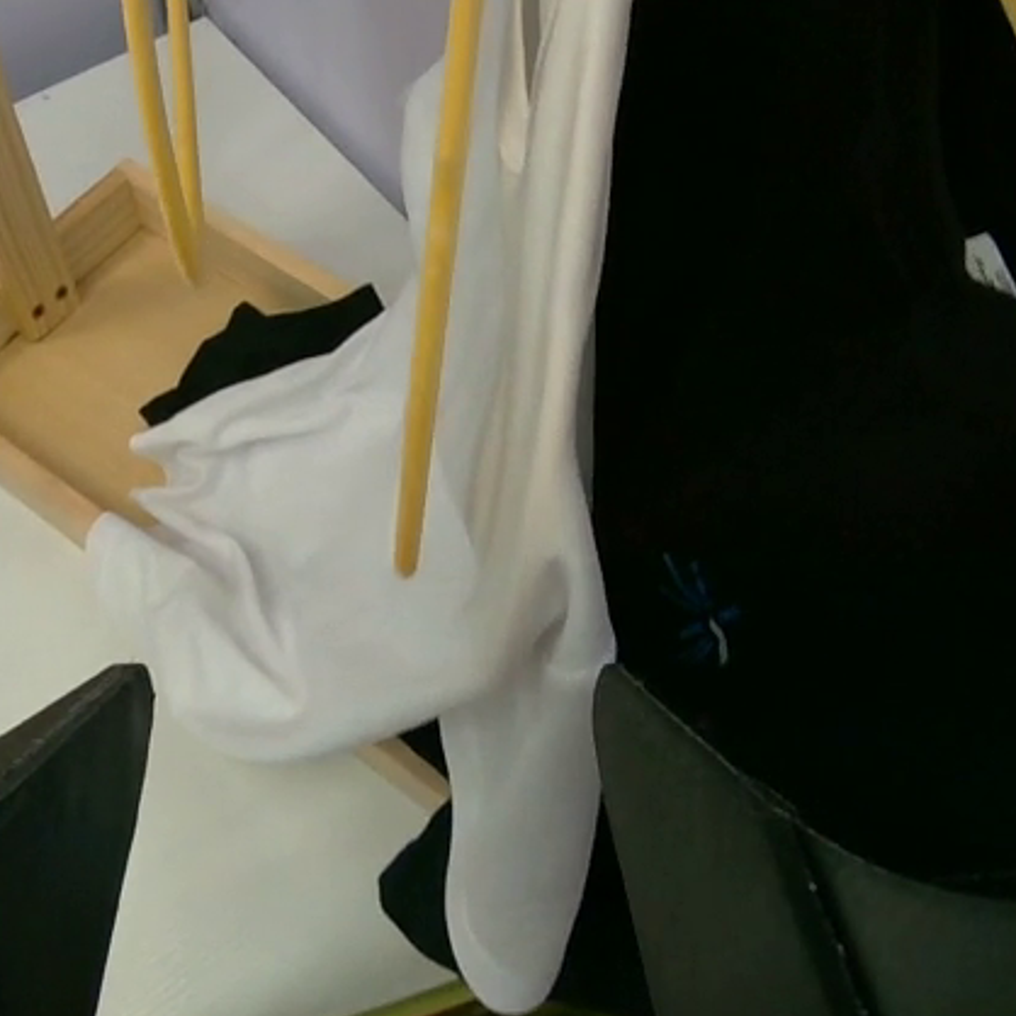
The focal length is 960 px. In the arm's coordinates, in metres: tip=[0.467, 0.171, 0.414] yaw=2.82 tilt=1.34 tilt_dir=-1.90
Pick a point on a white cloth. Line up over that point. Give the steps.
White cloth: at (288, 642)
Where the gripper would land: (368, 936)
Offset right in the picture ≈ -0.040 m
Offset up in the picture ≈ 0.130 m
Picture right, in the arm's axes = (cos(yaw), sin(yaw)) = (cos(2.82), sin(2.82)) = (-0.949, 0.316)
Picture up, in the arm's axes = (-sin(yaw), cos(yaw)) = (-0.316, -0.949)
Move = offset right × picture right + offset up × picture up = -0.040 × (-0.949, 0.316) + 0.130 × (-0.316, -0.949) = (-0.003, -0.136) m
Target = tip + move = (0.467, 0.171) + (-0.003, -0.136) = (0.464, 0.035) m
Distance to move = √((-0.003)² + (-0.136)²) = 0.136 m
Lined up before the move (within 0.02 m)? 0.136 ≥ 0.02, so no
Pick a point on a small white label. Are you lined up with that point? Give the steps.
Small white label: at (990, 254)
Where the gripper would land: (368, 936)
Offset right in the picture ≈ 0.150 m
Offset up in the picture ≈ 0.119 m
Picture right, in the arm's axes = (cos(yaw), sin(yaw)) = (cos(2.82), sin(2.82)) = (-0.949, 0.316)
Picture up, in the arm's axes = (-sin(yaw), cos(yaw)) = (-0.316, -0.949)
Move = offset right × picture right + offset up × picture up = 0.150 × (-0.949, 0.316) + 0.119 × (-0.316, -0.949) = (-0.180, -0.066) m
Target = tip + move = (0.467, 0.171) + (-0.180, -0.066) = (0.287, 0.105) m
Distance to move = √((-0.180)² + (-0.066)²) = 0.192 m
Lined up (within 0.02 m)? 0.192 ≥ 0.02, so no
